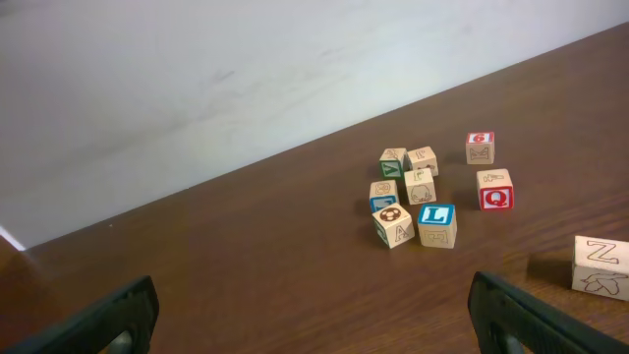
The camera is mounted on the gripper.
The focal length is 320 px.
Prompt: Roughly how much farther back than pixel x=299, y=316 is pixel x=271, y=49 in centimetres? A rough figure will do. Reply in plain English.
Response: The depth of pixel x=271, y=49 exceeds that of pixel x=299, y=316 by 25cm.

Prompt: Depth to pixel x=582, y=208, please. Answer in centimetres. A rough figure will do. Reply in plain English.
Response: Along the camera's viewing axis, pixel x=582, y=208 is 30cm out.

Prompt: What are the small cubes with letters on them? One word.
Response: Blocks

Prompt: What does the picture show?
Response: A gripper's view of wooden alphabet blocks scattered on a dark wooden surface beside a pale wall.

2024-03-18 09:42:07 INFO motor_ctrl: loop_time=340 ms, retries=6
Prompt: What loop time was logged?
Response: The logged loop time was 340 ms.

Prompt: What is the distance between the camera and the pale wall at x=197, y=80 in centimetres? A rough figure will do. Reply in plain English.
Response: The camera sees the pale wall at x=197, y=80 at a depth of 55cm.

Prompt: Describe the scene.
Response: Several wooden letter blocks with coloured faces sit on a dark brown wooden surface, mostly grouped right of centre, with one closer at the right edge. A pale wall rises behind the surface, and the view is tilted. Two dark gripper fingers poke in from the bottom of the frame.

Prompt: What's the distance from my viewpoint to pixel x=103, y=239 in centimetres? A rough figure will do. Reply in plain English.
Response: Pixel x=103, y=239 has a depth from the camera of 57cm.

